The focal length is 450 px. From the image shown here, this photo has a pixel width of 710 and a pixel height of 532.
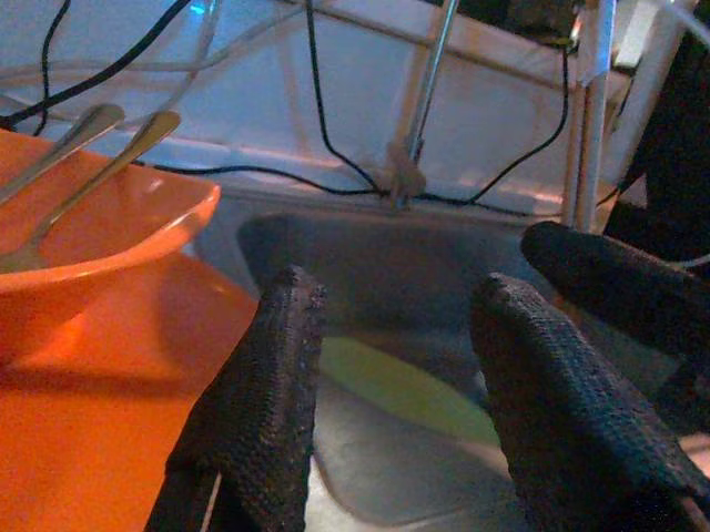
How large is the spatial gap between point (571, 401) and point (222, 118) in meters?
0.49

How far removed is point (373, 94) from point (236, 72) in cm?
16.1

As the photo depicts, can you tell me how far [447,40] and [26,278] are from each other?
0.49 metres

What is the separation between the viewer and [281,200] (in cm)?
46.4

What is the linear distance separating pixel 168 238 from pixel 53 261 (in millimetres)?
79

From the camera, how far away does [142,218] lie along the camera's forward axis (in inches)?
8.40

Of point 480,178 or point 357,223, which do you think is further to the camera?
point 480,178

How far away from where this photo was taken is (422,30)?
0.50 meters

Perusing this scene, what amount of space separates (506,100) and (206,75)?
15.26 inches

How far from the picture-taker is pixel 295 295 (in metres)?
0.09

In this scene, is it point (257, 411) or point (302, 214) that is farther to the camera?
point (302, 214)

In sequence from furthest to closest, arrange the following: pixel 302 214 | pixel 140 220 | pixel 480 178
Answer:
pixel 480 178, pixel 302 214, pixel 140 220

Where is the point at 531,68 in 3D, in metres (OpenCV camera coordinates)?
(0.226, -0.262, 0.586)

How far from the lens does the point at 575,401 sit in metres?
0.06

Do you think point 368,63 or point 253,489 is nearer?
point 253,489

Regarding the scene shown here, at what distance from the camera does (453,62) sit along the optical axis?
545 mm

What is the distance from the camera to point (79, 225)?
0.677 ft

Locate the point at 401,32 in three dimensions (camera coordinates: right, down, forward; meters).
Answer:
(0.045, -0.263, 0.499)

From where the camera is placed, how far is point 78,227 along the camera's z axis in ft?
0.67

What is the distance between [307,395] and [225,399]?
0.048ft

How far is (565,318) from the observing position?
0.08 meters

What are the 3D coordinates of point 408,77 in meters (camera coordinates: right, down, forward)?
(0.059, -0.231, 0.543)

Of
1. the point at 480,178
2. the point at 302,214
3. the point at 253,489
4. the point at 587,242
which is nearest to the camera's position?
the point at 253,489
